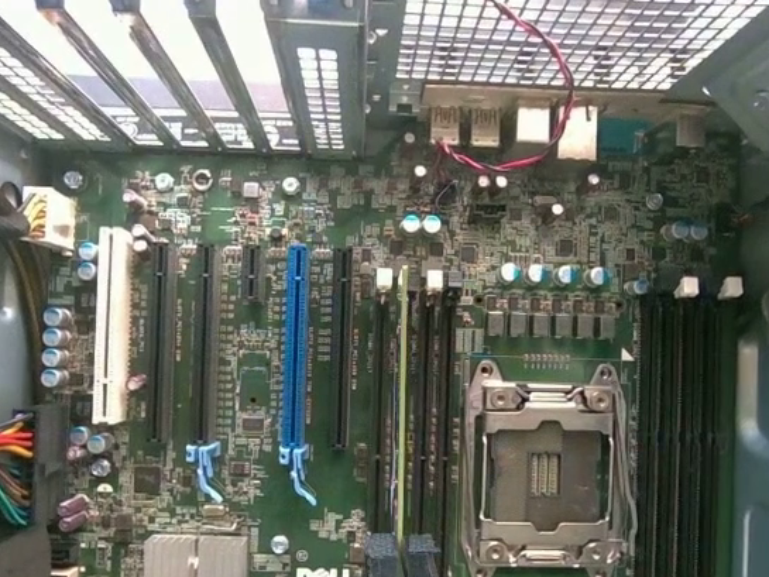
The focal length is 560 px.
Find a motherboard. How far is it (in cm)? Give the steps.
Pixel: (311, 356)
Opposite edges: (72, 405), (726, 396)
Span in pixels = sqrt((726 - 72)^2 + (405 - 396)^2) = 654 px
Real span: about 30.0 cm
Distance = focal length * real span / span in pixels = 560 * 30.0 / 654 = 25.7 cm
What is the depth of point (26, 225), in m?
0.214
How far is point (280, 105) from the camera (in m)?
0.205
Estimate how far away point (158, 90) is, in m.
0.198
